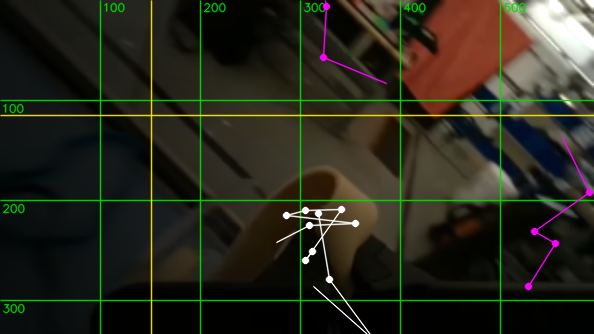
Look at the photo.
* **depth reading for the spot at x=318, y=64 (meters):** 2.8
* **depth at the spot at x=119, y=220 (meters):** 0.3
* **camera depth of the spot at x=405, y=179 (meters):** 3.0
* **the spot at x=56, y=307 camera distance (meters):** 0.2
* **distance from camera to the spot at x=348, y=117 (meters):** 2.7
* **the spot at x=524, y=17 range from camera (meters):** 3.7
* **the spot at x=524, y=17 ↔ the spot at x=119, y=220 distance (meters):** 5.0
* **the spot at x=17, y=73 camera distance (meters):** 0.3
